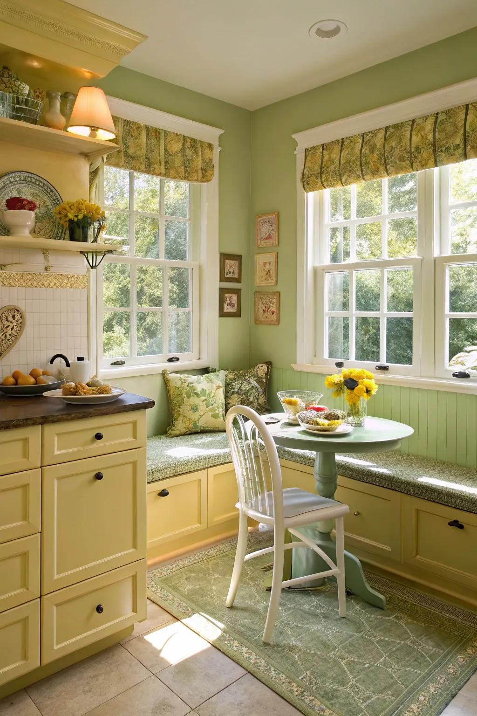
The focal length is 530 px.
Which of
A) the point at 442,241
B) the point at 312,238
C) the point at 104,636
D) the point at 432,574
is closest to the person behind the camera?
the point at 104,636

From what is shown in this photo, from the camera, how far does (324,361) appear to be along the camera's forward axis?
3.70 metres

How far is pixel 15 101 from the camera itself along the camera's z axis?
2.40 m

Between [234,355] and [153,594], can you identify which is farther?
[234,355]

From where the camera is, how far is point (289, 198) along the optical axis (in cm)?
380

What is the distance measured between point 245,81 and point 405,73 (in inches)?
41.0

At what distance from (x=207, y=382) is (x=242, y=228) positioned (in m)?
1.28

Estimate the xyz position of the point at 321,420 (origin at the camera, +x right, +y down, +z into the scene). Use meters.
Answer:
(0.39, 0.29, 2.50)

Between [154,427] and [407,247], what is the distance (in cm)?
197

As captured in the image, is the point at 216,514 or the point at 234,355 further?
the point at 234,355

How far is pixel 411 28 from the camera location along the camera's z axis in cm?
284

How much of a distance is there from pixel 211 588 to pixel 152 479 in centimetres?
63

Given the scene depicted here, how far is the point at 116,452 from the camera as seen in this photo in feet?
7.00

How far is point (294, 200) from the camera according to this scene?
3.78m

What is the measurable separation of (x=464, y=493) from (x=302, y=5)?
250cm

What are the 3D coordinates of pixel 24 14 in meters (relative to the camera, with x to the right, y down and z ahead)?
(-0.95, -1.52, 2.34)

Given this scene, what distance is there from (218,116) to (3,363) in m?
2.40

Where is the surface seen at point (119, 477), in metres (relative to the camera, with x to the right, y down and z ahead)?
(-0.49, 0.49, 2.15)

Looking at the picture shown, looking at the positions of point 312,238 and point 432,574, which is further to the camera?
point 312,238

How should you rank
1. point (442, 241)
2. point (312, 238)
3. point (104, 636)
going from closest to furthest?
point (104, 636)
point (442, 241)
point (312, 238)

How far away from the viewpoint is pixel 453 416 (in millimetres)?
2967

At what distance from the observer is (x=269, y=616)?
217 cm

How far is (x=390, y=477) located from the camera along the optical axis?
106 inches
